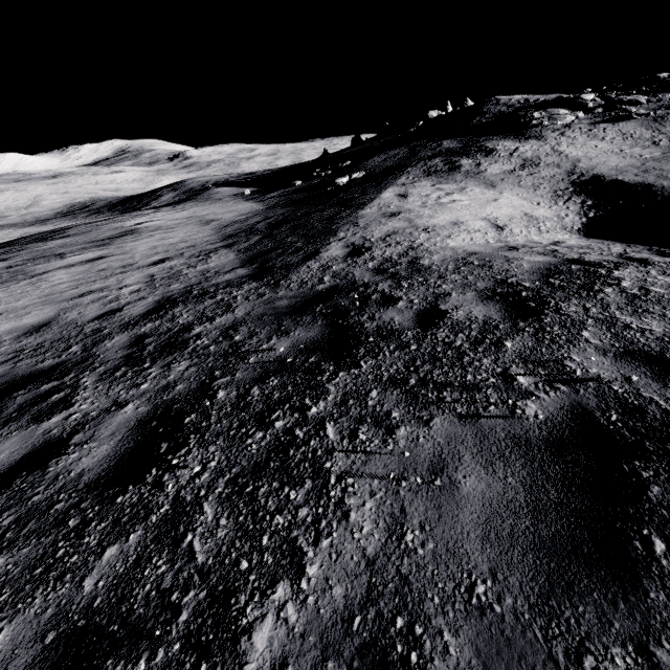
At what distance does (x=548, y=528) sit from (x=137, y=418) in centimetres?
329

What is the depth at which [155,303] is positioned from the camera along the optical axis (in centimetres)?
647

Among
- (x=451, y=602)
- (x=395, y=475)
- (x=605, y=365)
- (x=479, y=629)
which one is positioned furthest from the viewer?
(x=605, y=365)

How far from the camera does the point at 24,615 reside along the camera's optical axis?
1.72 meters

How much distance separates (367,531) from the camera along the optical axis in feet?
5.95

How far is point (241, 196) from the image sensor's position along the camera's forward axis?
27.0 meters

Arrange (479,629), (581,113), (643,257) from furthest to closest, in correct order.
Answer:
1. (581,113)
2. (643,257)
3. (479,629)

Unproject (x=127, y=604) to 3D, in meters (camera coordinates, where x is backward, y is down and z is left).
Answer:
(-1.68, 1.35, 1.04)

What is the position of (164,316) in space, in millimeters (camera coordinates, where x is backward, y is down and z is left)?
(-5688, -311, 2888)

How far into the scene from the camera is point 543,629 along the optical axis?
1.33 meters

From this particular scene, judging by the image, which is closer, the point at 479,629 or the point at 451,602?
the point at 479,629

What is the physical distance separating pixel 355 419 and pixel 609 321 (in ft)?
9.20

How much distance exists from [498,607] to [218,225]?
15.8 metres

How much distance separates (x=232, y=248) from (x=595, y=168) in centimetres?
1550

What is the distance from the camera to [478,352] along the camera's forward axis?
3.22 m

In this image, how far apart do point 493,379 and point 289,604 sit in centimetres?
217

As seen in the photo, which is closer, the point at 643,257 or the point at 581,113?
the point at 643,257

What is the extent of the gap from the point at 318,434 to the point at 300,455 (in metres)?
0.22

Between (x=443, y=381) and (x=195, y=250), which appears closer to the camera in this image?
(x=443, y=381)

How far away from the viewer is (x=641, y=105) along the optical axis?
2109cm

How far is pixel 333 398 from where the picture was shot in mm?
2928

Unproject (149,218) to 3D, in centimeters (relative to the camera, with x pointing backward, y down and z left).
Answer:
(-1889, -658, 1048)

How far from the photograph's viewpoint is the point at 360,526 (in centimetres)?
185
